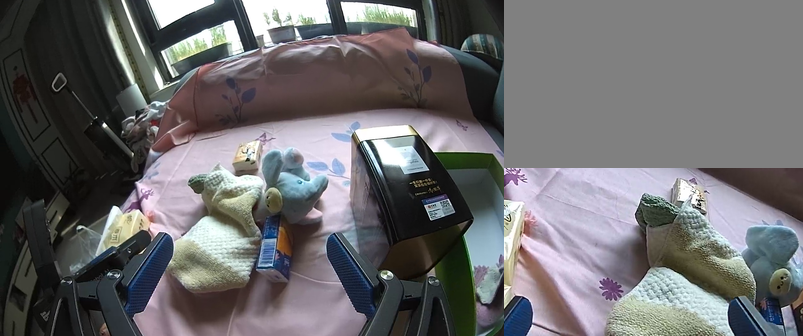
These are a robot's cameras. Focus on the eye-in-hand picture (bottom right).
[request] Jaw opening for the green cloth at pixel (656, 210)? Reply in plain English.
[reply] Maybe 4.2 centimeters.
